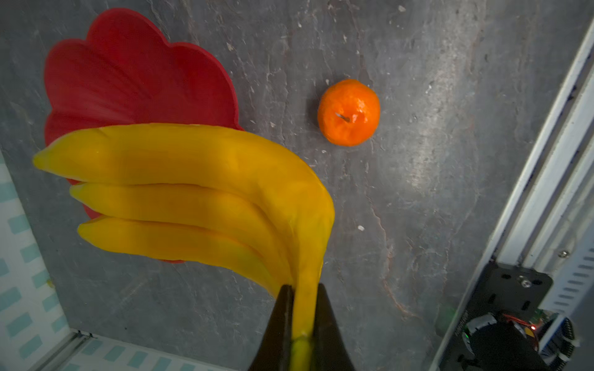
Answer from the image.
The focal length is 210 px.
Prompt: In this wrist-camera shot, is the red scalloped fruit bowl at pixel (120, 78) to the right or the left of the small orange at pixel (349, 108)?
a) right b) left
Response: b)

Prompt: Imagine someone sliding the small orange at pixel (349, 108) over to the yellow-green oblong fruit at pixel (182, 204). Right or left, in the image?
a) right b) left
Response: b)

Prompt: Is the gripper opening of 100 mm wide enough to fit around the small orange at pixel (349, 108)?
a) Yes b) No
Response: a)

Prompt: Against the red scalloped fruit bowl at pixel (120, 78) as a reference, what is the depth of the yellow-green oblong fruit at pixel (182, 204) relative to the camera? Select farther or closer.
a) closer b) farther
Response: a)

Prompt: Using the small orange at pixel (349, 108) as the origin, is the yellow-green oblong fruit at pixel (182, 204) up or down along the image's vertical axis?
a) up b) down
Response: b)

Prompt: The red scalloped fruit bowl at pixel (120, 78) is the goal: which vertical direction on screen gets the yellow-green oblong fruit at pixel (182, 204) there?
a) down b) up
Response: b)

